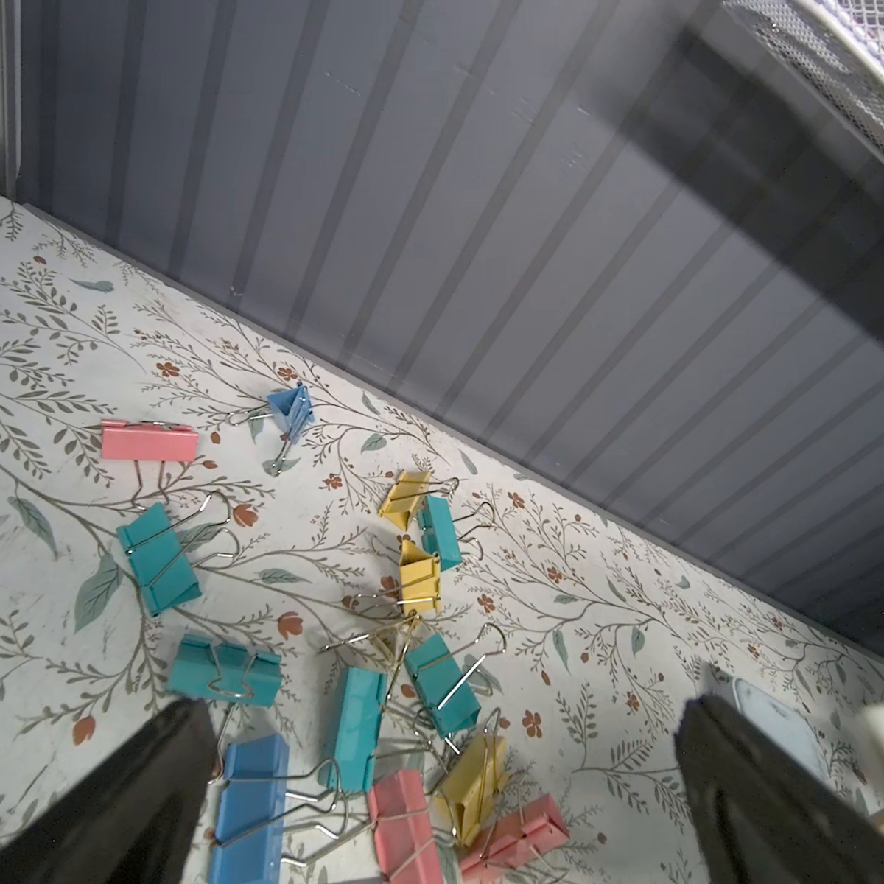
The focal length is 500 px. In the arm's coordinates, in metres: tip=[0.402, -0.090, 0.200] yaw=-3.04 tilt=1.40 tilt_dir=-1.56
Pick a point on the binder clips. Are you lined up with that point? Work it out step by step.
Binder clips: at (357, 727)
Where the gripper would land if lowered straight down: below the image
Offset right in the image ≈ 0.041 m
Offset up in the image ≈ 0.072 m
Image right, in the arm's axes = (cos(yaw), sin(yaw)) = (cos(-3.04), sin(-3.04)) = (-0.995, -0.101)
Image up, in the arm's axes = (-sin(yaw), cos(yaw)) = (0.101, -0.995)
Move = offset right * image right + offset up * image up = 0.041 * (-0.995, -0.101) + 0.072 * (0.101, -0.995) = (-0.034, -0.076) m
Goal = tip + move = (0.402, -0.090) + (-0.034, -0.076) = (0.368, -0.166) m
Distance to move = sqrt((-0.034)^2 + (-0.076)^2) = 0.083 m
Lined up (within 0.02 m)? 0.083 >= 0.02, so no
